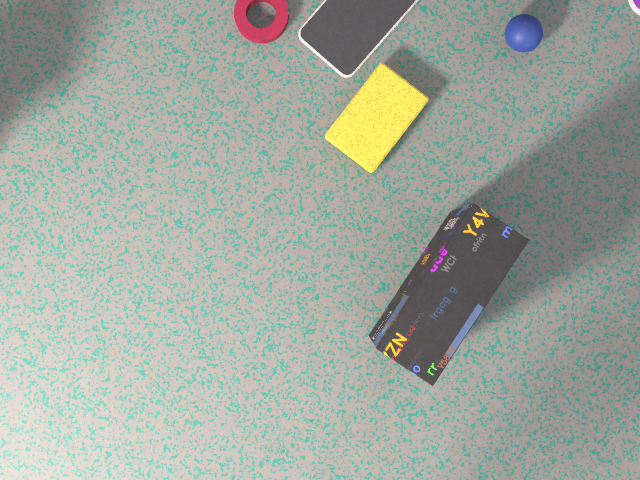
Before I do anything, I need to know how wide the sponge at 376,118 is. I need it in inches. Tell me briefly.
Around 2.5 inches, I'd say.
width of the ball at 523,33? I need it in inches. Tell me briefly.
Maybe 1.5 inches.
Give me a length estimate for the sponge at 376,118. I need it in inches. Answer in a sentence.
It comes to about 3.9 inches.
Calculate the distance from the roll of tape at 261,32 to the sponge at 376,118. I need it in inches. Tell me briefly.
Around 6.0 inches.
